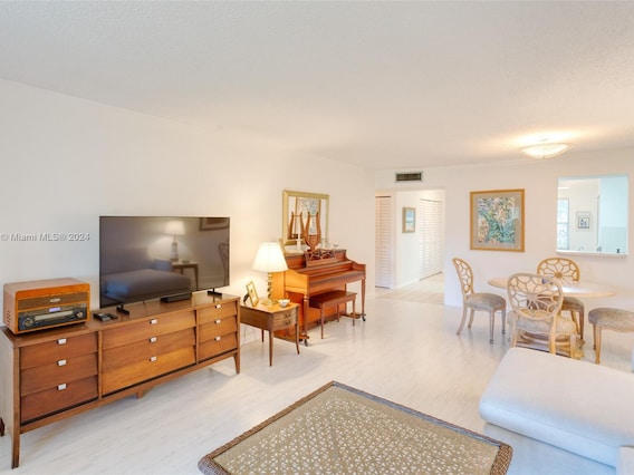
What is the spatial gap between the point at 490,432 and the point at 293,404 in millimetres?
1294

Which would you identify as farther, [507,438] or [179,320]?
[179,320]

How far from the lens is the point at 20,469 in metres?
2.01

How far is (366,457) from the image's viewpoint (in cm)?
194

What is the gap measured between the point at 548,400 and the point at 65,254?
11.0ft

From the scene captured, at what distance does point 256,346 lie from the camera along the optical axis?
4.13 metres

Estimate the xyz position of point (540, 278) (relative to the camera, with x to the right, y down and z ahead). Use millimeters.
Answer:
(2166, 396, 3606)

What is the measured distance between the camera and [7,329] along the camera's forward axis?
227cm

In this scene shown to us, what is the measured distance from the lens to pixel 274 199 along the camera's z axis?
4.54m

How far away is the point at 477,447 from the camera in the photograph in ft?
6.65

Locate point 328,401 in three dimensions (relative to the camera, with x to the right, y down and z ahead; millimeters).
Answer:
(80, 1161, 2563)

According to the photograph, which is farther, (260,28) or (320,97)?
(320,97)

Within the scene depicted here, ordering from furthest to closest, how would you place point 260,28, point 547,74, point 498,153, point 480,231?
point 480,231
point 498,153
point 547,74
point 260,28

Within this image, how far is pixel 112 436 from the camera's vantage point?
235 centimetres

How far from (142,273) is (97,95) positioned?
1.41 m

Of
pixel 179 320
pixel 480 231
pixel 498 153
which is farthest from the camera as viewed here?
pixel 480 231

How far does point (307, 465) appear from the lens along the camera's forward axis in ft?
6.10

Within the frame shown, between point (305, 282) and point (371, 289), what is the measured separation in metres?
2.81

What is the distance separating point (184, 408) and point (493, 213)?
16.8ft

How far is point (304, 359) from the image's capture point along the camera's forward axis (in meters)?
3.73

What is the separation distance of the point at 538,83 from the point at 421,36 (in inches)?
45.9

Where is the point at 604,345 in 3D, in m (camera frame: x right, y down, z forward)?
(3.32, 1.25, 4.33)

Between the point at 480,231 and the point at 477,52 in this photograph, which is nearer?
the point at 477,52
